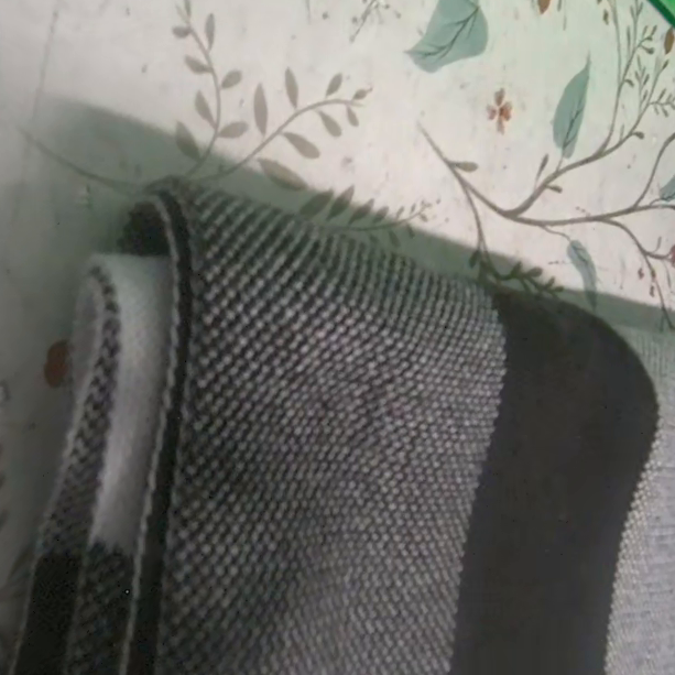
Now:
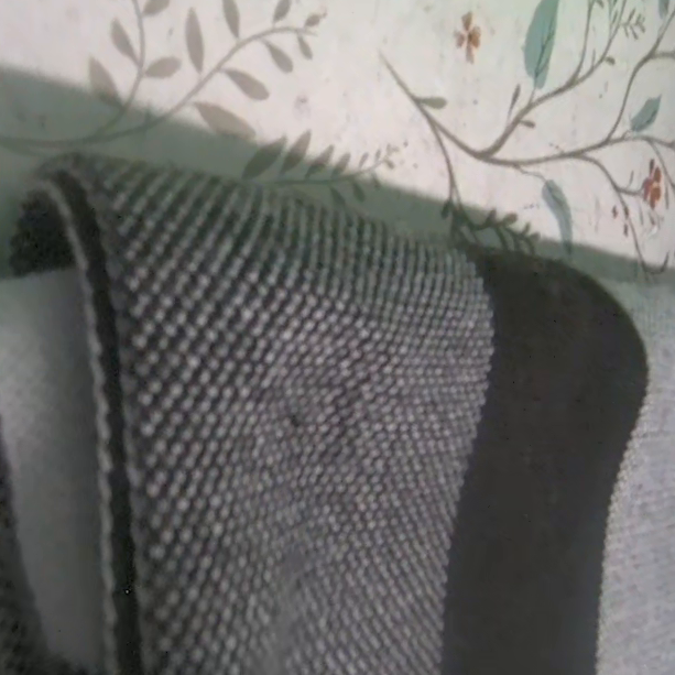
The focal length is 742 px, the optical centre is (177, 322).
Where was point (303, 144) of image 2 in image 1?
[347, 196]
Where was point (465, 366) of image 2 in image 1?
[479, 381]
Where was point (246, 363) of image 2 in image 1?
[283, 350]
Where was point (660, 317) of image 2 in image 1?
[671, 360]
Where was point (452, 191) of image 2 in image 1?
[480, 243]
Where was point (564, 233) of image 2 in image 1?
[588, 288]
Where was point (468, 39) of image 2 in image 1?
[500, 112]
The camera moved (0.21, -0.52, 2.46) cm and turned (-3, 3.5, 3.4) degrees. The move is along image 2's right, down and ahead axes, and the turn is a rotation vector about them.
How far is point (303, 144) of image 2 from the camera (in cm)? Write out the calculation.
Same point in image 1: (347, 196)
Lens distortion: small, but non-square pixels can throw off triangulation
Depth ≈ 13.2 cm
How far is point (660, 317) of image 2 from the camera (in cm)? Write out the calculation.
Same point in image 1: (671, 360)
Lens distortion: small
With the camera's turn undone = (671, 360) rotated by (3, -3.5, -3.4) degrees = (608, 293)
Shift in x = 608 − 660 = -52 px
Pixels from centre = 608 − 177 = 431 px
Depth = (focal length × move right − pixels from centre × move ahead) ÷ shift = (742 × 0.21 − 431 × 2.46) ÷ (-52) = (155.82 − 1060.26) ÷ (-52) = -904.44 ÷ (-52) = 17.4 cm
